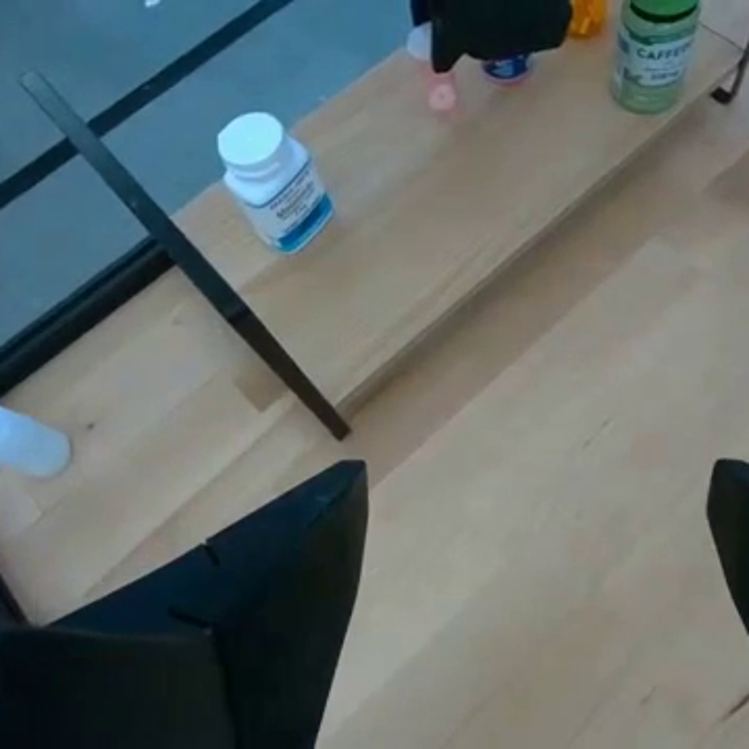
left/right distance from the fingertips to the small white bottle at (x=13, y=442)
[cm] Answer in a sentence.

Centering the tool tip on the small white bottle at (x=13, y=442) calls for a sideways translation of 30 cm to the left.

In the direction the gripper is pointing, how far off is the small white bottle at (x=13, y=442) (cm)? Answer in a sentence.

In the pointing direction, the distance still to close between the jaws and the small white bottle at (x=13, y=442) is 28 cm.

